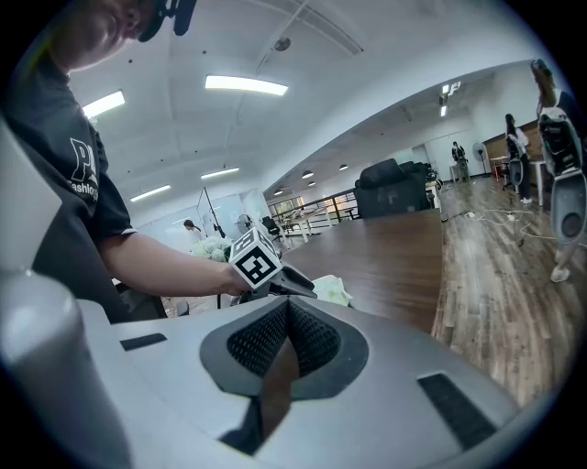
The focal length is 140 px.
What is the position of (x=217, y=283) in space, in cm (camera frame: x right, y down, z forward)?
(-13.9, 10.1, 23.3)

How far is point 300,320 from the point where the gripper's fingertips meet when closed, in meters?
0.03

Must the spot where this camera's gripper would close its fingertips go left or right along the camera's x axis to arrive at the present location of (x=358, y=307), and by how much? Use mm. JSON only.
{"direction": "right", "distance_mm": 169}

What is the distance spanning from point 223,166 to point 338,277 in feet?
18.41

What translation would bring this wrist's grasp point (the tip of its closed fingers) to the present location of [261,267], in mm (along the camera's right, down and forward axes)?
(-43, 11, 119)

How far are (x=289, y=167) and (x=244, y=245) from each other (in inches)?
166.79

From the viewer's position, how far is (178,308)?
70.9 centimetres

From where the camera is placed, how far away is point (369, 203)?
103.6cm

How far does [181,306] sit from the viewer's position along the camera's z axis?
720mm

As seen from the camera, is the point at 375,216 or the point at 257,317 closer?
the point at 257,317

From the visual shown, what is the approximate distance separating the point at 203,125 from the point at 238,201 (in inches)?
113.64

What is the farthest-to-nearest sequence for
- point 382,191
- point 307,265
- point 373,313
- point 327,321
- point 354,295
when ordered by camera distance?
point 382,191, point 307,265, point 354,295, point 373,313, point 327,321

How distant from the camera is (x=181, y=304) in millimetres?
736

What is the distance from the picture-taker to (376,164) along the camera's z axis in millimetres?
909

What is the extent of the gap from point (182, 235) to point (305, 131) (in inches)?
190.71

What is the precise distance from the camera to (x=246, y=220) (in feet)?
16.99

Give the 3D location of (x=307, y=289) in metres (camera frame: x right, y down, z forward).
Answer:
(0.036, 0.135, 0.294)

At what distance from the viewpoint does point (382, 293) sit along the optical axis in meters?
0.30

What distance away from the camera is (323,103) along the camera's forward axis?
2355mm

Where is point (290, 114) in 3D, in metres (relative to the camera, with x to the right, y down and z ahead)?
(-0.040, -3.080, 3.050)

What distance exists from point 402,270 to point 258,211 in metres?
5.40

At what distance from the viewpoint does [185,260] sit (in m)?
0.23

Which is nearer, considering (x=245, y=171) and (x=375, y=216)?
(x=375, y=216)

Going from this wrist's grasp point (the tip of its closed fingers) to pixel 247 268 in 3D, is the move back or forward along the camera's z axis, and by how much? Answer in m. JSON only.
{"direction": "forward", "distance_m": 0.116}

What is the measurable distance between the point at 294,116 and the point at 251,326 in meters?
4.22

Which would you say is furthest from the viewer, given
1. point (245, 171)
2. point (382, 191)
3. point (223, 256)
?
point (245, 171)

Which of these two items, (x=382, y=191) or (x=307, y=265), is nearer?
(x=307, y=265)
